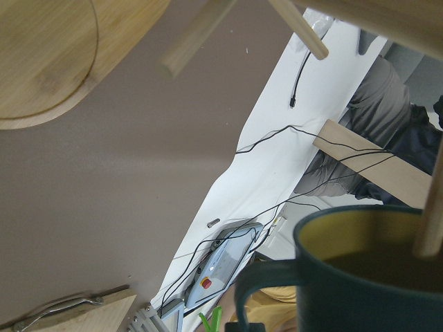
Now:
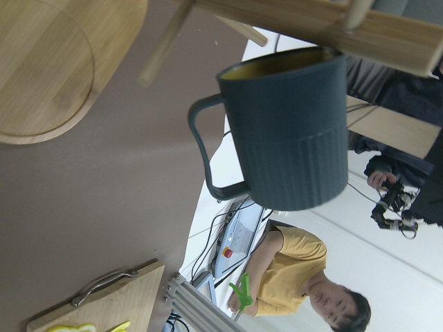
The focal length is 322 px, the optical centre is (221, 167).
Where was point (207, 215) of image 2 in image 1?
[193, 238]
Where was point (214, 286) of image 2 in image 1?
[184, 315]
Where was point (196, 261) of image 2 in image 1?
[171, 286]
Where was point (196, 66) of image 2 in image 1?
[220, 75]
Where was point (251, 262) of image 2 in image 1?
[228, 294]
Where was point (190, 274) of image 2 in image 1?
[161, 299]
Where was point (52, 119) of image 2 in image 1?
[30, 102]
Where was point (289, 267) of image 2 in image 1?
[265, 306]
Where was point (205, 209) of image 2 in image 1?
[193, 231]
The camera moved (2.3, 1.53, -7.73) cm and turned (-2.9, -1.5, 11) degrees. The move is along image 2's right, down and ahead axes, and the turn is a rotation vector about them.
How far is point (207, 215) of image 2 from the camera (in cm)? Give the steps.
Same point in image 1: (193, 238)
Lens distortion: small
With the camera's turn undone = (193, 238) rotated by (2.9, 1.5, -11) degrees = (214, 224)
Shift in y = 224 − 215 = 9 px, too small to triangulate
Depth ≈ 91.5 cm
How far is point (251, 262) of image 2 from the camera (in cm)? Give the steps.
Same point in image 1: (228, 294)
Lens distortion: small
With the camera's turn undone = (228, 294) rotated by (2.9, 1.5, -11) degrees = (258, 271)
Shift in y = 271 − 262 = 9 px, too small to triangulate
Depth ≈ 137.1 cm
